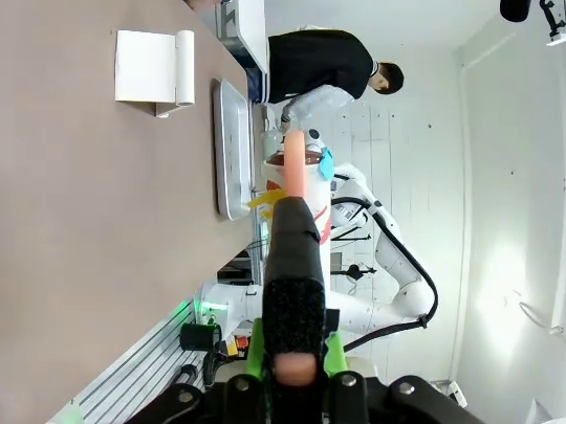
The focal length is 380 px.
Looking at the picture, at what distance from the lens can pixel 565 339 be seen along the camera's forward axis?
178.6cm

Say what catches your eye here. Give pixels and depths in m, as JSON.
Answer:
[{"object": "table", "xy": [35, 221], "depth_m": 0.308}]

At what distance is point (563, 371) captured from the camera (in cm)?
175.3

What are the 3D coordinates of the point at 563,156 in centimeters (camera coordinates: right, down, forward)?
(171.6, -34.1, 186.7)

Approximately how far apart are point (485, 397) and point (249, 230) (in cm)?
298.7

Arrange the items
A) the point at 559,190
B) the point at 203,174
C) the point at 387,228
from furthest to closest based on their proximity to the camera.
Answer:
the point at 559,190, the point at 387,228, the point at 203,174

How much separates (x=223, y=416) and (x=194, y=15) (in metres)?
0.832

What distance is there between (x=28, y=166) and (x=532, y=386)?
117.06 inches

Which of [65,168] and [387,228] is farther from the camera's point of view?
[387,228]

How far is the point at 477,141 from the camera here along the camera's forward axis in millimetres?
3254

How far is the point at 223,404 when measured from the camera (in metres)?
0.099

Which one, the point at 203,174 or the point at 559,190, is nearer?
the point at 203,174

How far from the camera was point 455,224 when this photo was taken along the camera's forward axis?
3610mm

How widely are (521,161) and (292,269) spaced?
2.938m

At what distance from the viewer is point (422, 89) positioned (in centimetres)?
351.1

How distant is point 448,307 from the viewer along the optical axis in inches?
146.06

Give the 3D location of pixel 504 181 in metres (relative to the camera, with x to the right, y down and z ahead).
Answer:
(1.804, -0.250, 2.736)

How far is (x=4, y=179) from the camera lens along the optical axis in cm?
26.8
